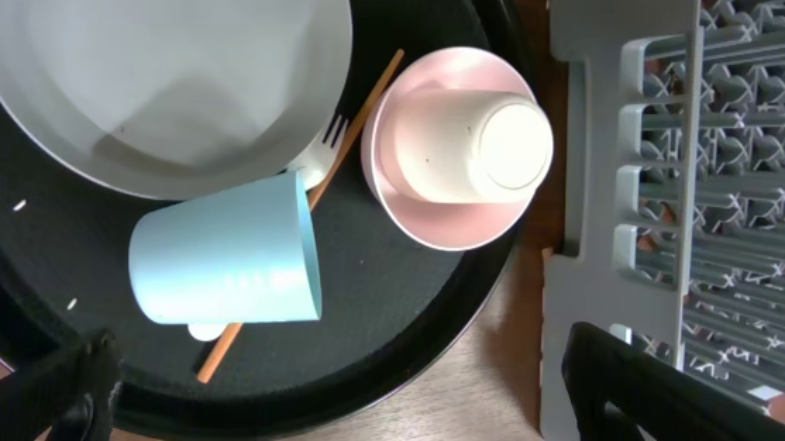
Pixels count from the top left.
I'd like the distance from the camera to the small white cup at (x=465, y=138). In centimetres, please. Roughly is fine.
24 centimetres

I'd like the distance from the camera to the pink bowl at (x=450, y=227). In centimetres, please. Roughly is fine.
28 centimetres

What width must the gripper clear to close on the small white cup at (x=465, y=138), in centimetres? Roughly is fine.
6 centimetres

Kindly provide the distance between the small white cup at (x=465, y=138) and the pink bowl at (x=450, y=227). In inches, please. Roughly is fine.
3 inches

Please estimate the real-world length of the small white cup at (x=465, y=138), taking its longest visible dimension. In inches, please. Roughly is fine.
4 inches

